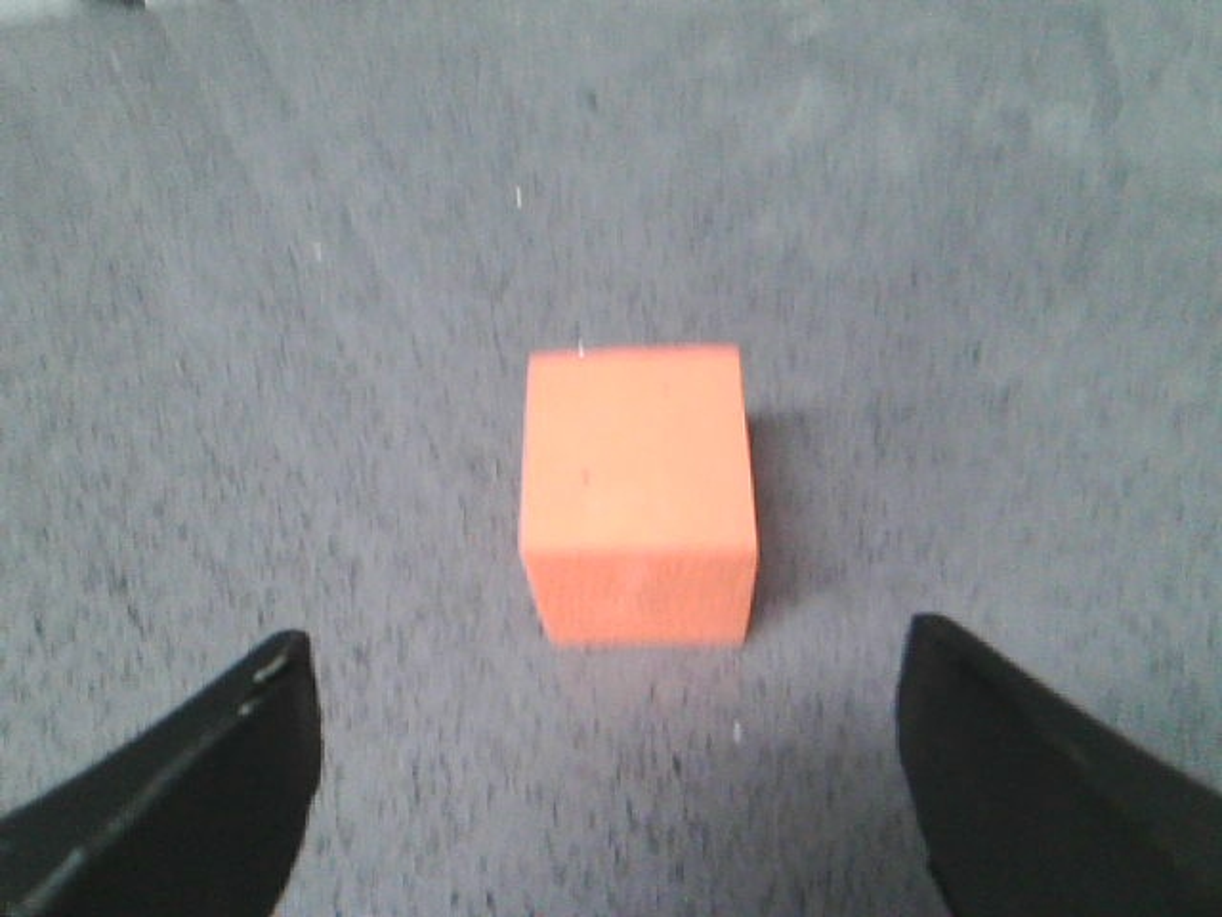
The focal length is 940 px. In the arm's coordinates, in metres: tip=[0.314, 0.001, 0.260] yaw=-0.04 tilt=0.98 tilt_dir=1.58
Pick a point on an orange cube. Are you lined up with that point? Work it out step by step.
Orange cube: at (638, 543)
Where the gripper would land if it went straight down: (676, 909)
Offset right in the picture ≈ -0.003 m
Offset up in the picture ≈ 0.073 m
Picture right, in the arm's axes = (cos(yaw), sin(yaw)) = (cos(-0.04), sin(-0.04)) = (0.999, -0.040)
Picture up, in the arm's axes = (-sin(yaw), cos(yaw)) = (0.040, 0.999)
Move = offset right × picture right + offset up × picture up = -0.003 × (0.999, -0.040) + 0.073 × (0.040, 0.999) = (0.000, 0.073) m
New position = tip + move = (0.314, 0.001) + (0.000, 0.073) = (0.314, 0.074) m
Distance to move = √(0.000² + 0.073²) = 0.073 m
Lined up (within 0.02 m)? 0.073 ≥ 0.02, so no
